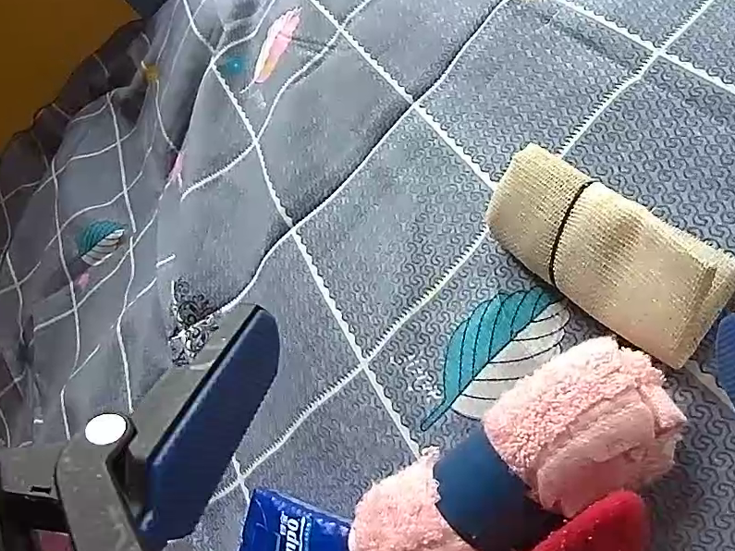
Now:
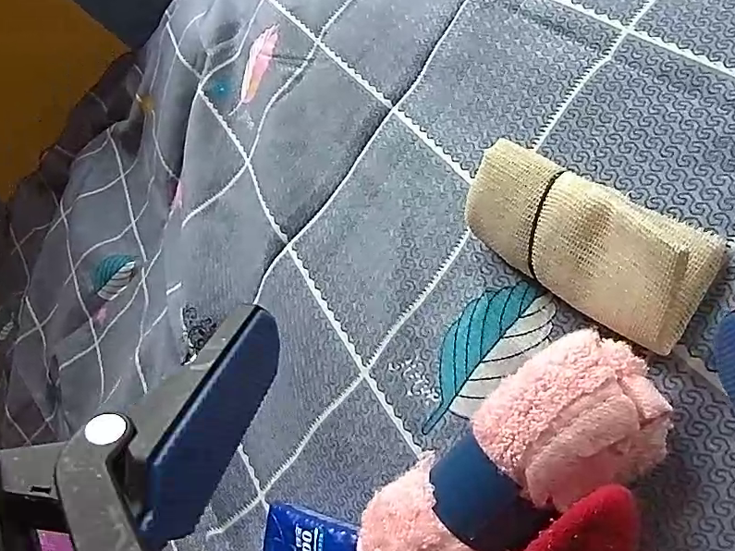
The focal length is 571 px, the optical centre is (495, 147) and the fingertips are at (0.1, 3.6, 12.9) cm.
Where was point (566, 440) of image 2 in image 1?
[582, 444]
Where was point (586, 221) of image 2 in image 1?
[614, 231]
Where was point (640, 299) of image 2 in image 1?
[662, 311]
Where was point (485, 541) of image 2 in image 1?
[489, 540]
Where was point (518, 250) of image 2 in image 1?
[539, 254]
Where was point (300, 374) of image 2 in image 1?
[296, 360]
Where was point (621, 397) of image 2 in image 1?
[640, 404]
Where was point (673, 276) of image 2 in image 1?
[698, 292]
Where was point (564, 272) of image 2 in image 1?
[587, 280]
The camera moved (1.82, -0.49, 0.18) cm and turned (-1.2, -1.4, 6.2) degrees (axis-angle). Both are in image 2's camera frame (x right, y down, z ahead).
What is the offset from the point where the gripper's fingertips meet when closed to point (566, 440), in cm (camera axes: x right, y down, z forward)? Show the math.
Same point in image 1: (582, 444)
Lens distortion: too large to triangulate
Depth by eye ≈ 15.3 cm
Right of the camera ≈ 2.1 cm
Down from the camera ≈ 8.7 cm
Offset = (right, down, depth) − fingertips = (2.1, 8.7, 15.3) − (0.1, 3.6, 12.9) = (2.0, 5.1, 2.4) cm
Between the fingers? no
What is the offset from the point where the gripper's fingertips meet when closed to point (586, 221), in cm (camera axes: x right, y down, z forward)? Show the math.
Same point in image 1: (614, 231)
Lens distortion: small
Without the rotation = (614, 231) rotated by (1.2, 1.4, -6.2) degrees = (636, 205)
Disparity in x = 636 − 586 = 50 px
Pixels from centre = 636 − 495 = 141 px
Depth = (focal length × move right − pixels from centre × move ahead) ÷ disparity = (571 × 1.82 − 141 × 0.18) ÷ 50 = (1039.22 − 25.38) ÷ 50 = 1013.84 ÷ 50 = 20.3 cm
Right of the camera = (x − centre x) × depth ÷ focal length = (586 − 495) × 20.3 ÷ 571 = 3.2 cm
Down from the camera = (y − centre y) × depth ÷ focal length = (221 − 147) × 20.3 ÷ 571 = 2.6 cm
Offset = (right, down, depth) − fingertips = (3.2, 2.6, 20.3) − (0.1, 3.6, 12.9) = (3.1, -1.0, 7.4) cm
Between the fingers? no
